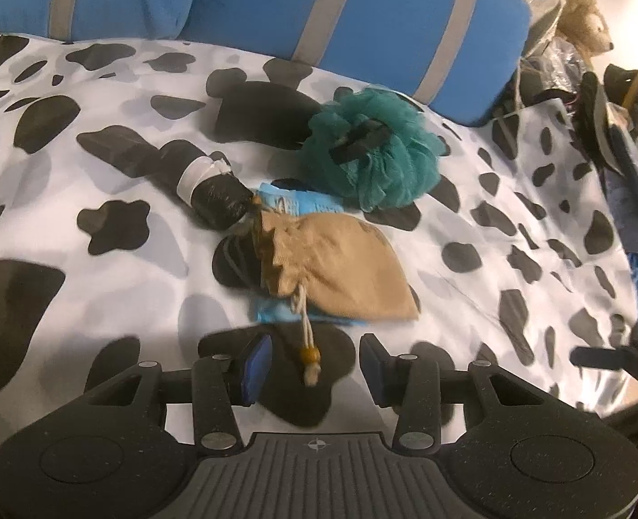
the spot at pixel <338, 124> depth estimate:
10.6 inches.
which nearer the spot at pixel <255, 76> vs the spot at pixel <81, 357>:
The spot at pixel <81, 357>.
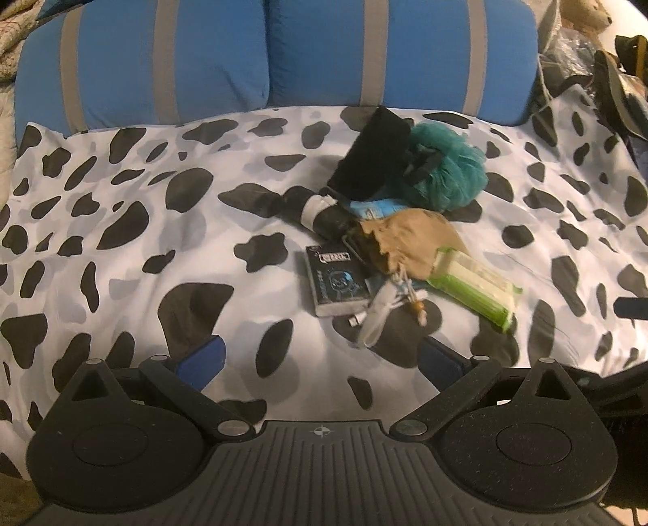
the spot at pixel <483, 149> depth estimate:
17.9 inches.
which nearer the spot at pixel <276, 285> vs the spot at pixel <105, 221>:
The spot at pixel <276, 285>.
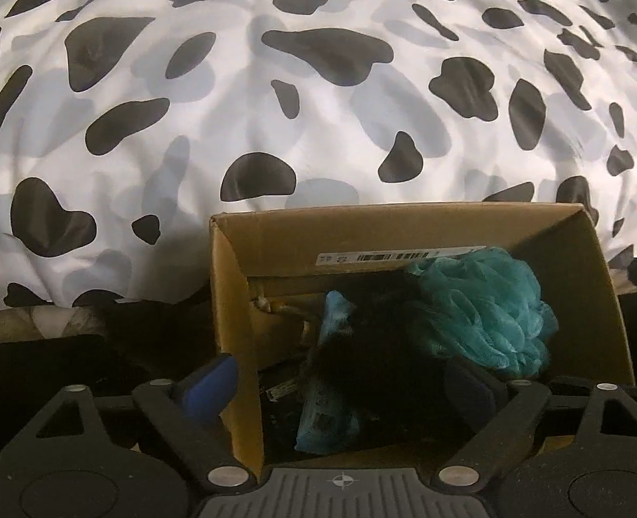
the spot at pixel <371, 18> depth estimate:
12.4 inches.
which nearer the spot at pixel <311, 184> vs the spot at pixel <395, 9>:
The spot at pixel <311, 184>.
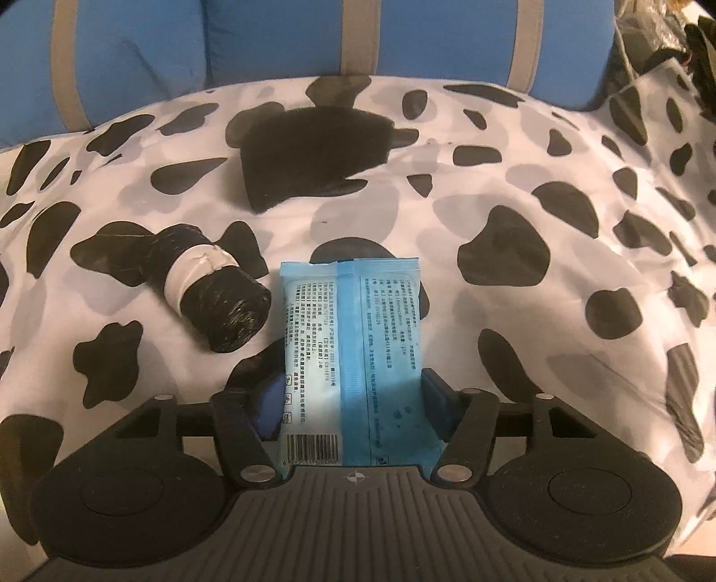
the spot at pixel <338, 33> depth estimate:
11.6 inches.
which nearer the spot at pixel <416, 207> vs the spot at pixel <403, 289>:
The spot at pixel <403, 289>.
